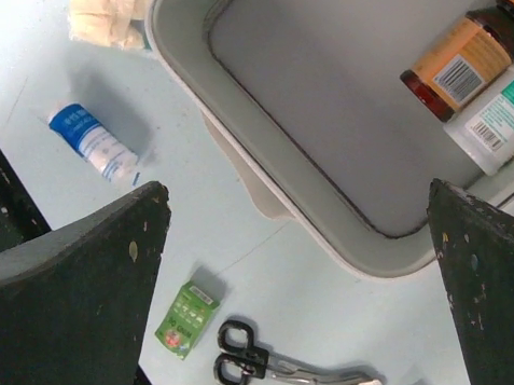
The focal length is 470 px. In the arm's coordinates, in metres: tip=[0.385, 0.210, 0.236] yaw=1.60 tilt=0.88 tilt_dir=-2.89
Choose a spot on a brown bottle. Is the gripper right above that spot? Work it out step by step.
Brown bottle: at (474, 53)
Where the gripper would land: (370, 150)
Offset right in the picture: about 0.071 m
Offset up in the picture: about 0.064 m
Picture right, in the arm's axes = (cos(yaw), sin(yaw)) = (cos(1.60), sin(1.60)) = (-0.029, 1.000)
Picture up, in the arm's axes = (-sin(yaw), cos(yaw)) = (-1.000, -0.029)
Move = offset right * picture right + offset up * picture up = 0.071 * (-0.029, 1.000) + 0.064 * (-1.000, -0.029) = (-0.066, 0.069) m
Goal = tip + move = (0.385, 0.210) + (-0.066, 0.069) = (0.319, 0.279) m
Length of the move = sqrt((-0.066)^2 + 0.069^2) = 0.095 m
Lined up (within 0.02 m)? 0.095 >= 0.02, so no
